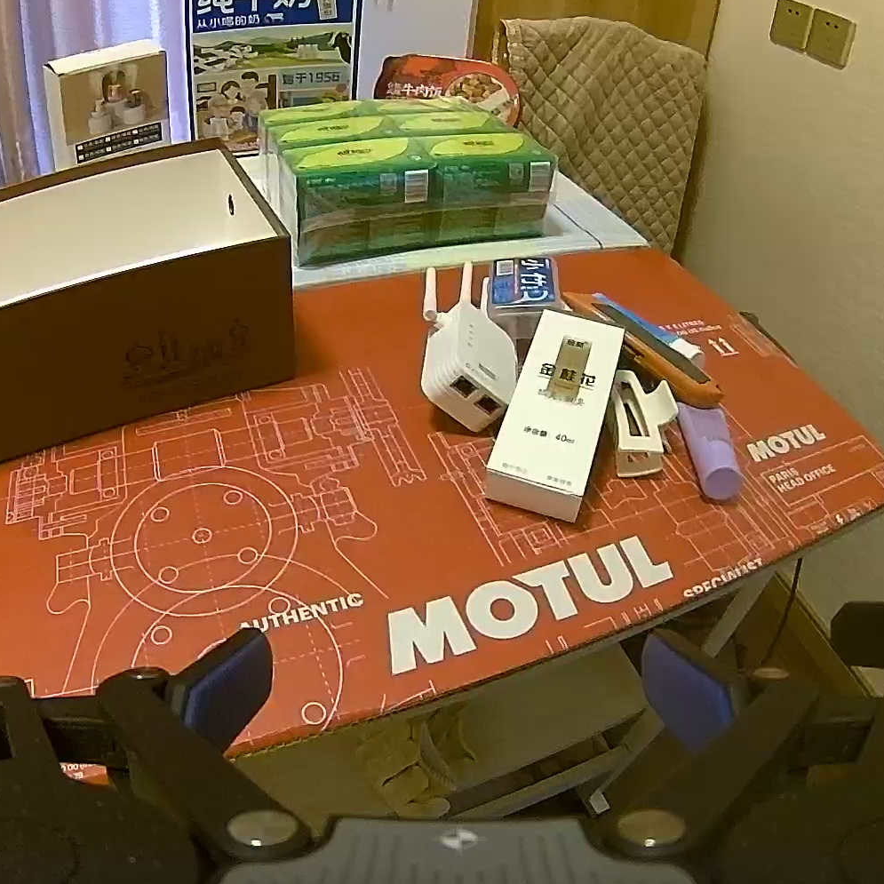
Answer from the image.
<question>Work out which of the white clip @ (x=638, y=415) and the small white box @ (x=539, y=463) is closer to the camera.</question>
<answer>the small white box</answer>
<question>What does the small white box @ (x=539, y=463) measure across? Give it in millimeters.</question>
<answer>58mm</answer>
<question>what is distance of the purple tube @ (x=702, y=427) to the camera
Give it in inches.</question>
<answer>17.7in</answer>
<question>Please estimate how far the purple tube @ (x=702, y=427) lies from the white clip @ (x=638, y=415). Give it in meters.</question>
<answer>0.048m</answer>
